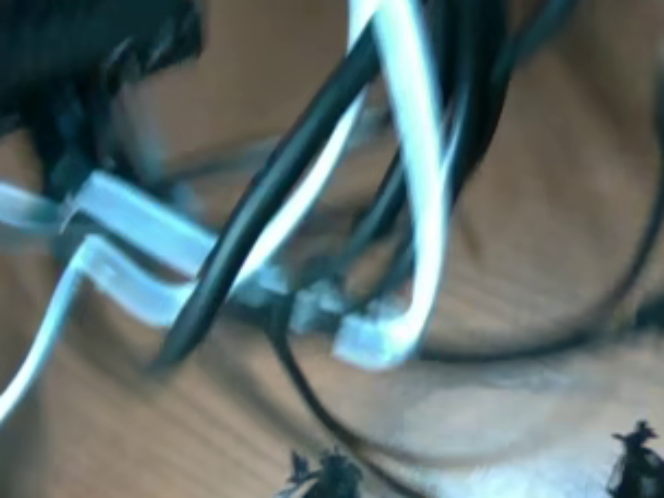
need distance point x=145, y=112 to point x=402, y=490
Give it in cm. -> 26.5 centimetres.
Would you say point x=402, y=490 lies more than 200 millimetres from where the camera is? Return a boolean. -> True
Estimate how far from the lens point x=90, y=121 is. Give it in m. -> 0.167 metres.
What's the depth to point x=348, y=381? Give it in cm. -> 34.2 centimetres.
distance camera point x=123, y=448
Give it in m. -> 0.409 metres.
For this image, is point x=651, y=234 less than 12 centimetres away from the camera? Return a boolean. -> False
